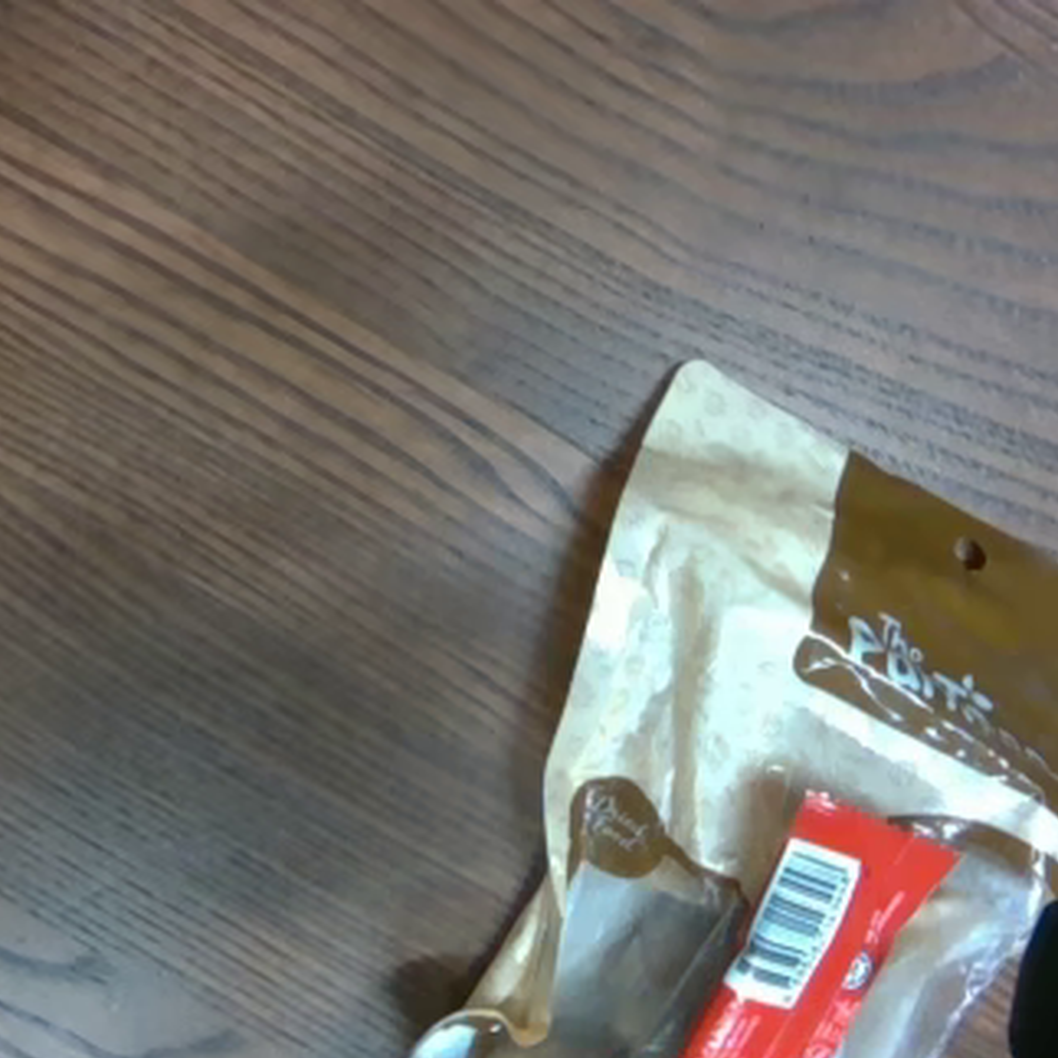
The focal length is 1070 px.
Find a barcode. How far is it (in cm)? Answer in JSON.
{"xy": [817, 872], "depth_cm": 20.3}
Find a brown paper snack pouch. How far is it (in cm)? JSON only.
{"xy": [843, 650], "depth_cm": 21.2}
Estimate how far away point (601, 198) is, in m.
0.24
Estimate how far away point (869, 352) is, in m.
0.24
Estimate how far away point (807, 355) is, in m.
0.24
